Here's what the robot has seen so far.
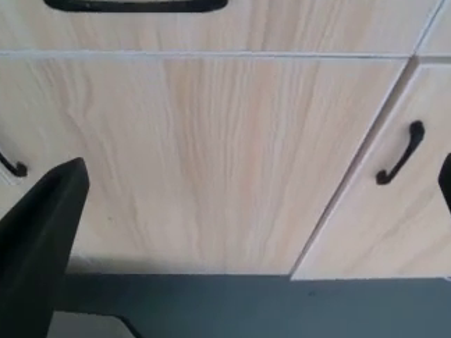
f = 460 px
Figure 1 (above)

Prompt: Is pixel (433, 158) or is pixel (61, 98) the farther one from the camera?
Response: Pixel (433, 158)

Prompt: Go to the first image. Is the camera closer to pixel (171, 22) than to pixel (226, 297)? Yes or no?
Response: Yes

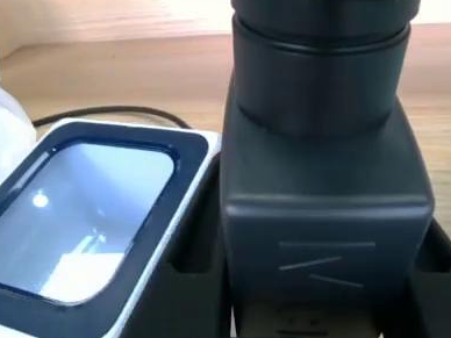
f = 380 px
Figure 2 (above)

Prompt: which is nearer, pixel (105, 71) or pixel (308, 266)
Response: Pixel (308, 266)

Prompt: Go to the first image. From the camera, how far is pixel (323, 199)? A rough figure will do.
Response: 69 cm

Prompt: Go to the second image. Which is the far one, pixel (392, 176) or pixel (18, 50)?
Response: Pixel (18, 50)

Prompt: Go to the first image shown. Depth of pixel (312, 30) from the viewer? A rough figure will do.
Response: 37 cm

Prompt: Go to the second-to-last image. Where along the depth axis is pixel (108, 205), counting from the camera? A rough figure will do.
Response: 68 cm

